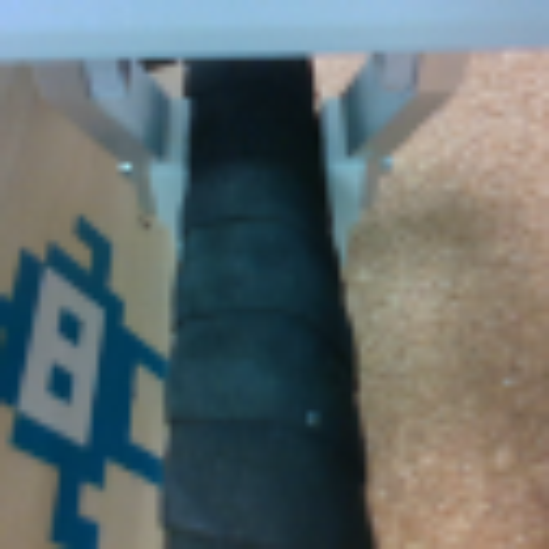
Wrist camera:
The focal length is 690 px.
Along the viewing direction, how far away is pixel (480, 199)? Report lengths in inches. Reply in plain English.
The distance from the camera to pixel (480, 199) is 10.9 in.

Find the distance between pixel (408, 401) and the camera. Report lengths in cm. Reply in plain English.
The depth of pixel (408, 401) is 24.4 cm.

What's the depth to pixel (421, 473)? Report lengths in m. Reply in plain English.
Pixel (421, 473) lies at roughly 0.230 m from the camera.

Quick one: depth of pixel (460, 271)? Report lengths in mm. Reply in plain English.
Looking through the camera, pixel (460, 271) is about 263 mm away.

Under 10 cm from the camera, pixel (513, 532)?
No

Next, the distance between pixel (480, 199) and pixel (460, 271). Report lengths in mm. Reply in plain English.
The real-world distance between pixel (480, 199) and pixel (460, 271) is approximately 34 mm.

